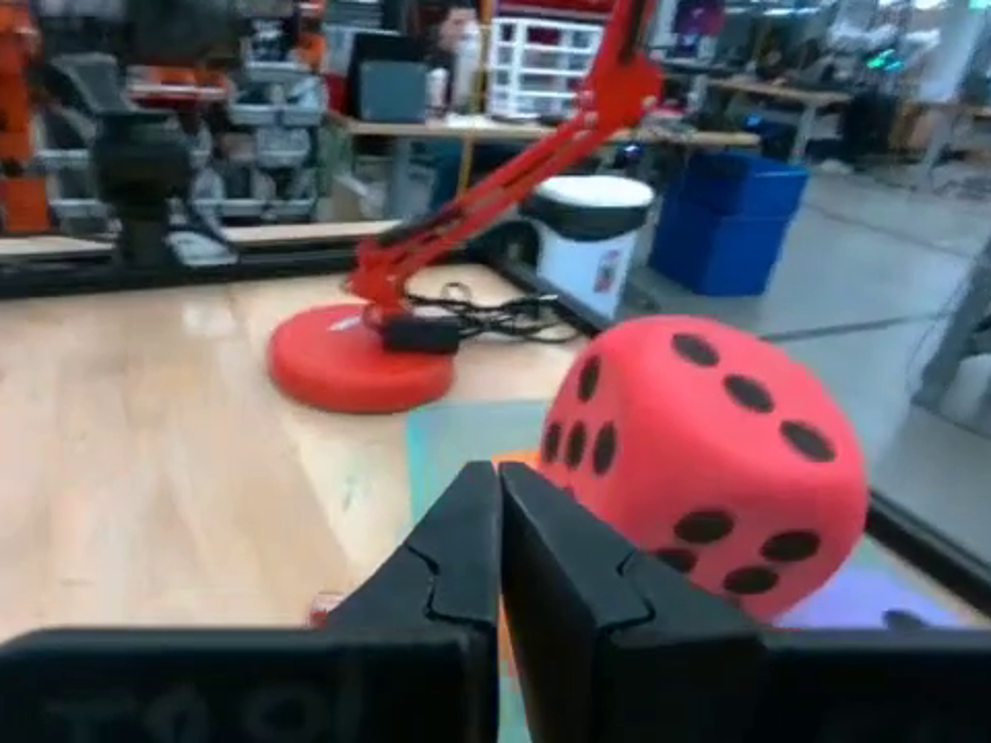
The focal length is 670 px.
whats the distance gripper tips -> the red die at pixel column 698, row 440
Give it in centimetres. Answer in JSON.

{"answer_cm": 10.7}

